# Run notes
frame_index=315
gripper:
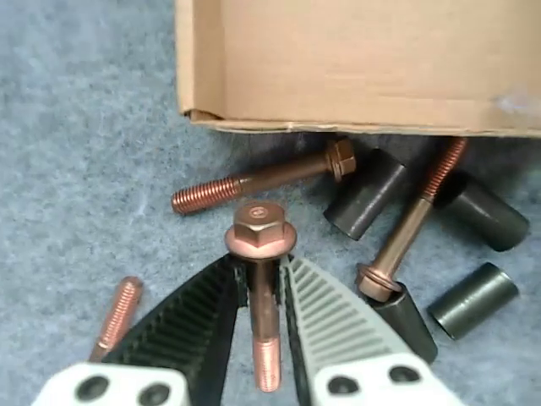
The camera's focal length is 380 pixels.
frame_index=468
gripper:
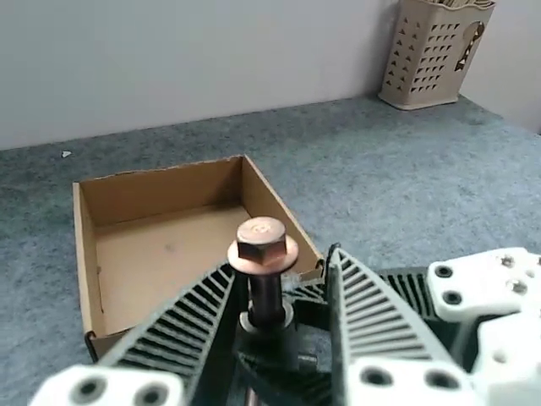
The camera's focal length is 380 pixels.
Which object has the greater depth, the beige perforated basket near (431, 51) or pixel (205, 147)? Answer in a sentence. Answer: Given the beige perforated basket near (431, 51) and pixel (205, 147), the farther one from the lens is the beige perforated basket near (431, 51).
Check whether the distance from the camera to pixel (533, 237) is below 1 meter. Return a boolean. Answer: True
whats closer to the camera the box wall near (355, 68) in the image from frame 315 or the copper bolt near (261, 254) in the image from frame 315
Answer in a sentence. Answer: Between the box wall near (355, 68) in the image from frame 315 and the copper bolt near (261, 254) in the image from frame 315, the one more in the foreground is the copper bolt.
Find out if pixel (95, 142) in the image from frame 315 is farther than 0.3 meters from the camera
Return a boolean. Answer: False
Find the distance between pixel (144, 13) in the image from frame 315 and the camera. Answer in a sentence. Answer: The distance from the camera to pixel (144, 13) in the image from frame 315 comes out to 0.146 meters.
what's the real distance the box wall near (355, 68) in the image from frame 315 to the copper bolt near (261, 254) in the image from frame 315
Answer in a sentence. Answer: The copper bolt near (261, 254) in the image from frame 315 lies at a distance from the box wall near (355, 68) in the image from frame 315 of about 0.085 meters.
